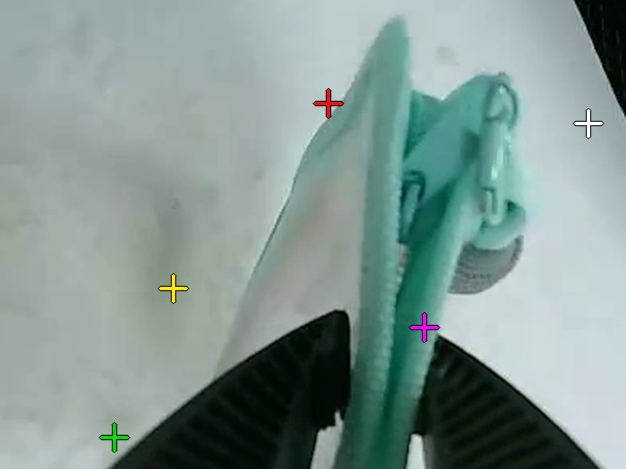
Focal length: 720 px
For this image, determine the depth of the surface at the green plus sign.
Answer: 327 mm
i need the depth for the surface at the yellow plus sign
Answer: 346 mm
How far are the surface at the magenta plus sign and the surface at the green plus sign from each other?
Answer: 239 mm
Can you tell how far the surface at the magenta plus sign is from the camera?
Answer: 124 mm
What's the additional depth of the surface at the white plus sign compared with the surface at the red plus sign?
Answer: 82 mm
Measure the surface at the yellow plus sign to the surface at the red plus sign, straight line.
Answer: 131 mm
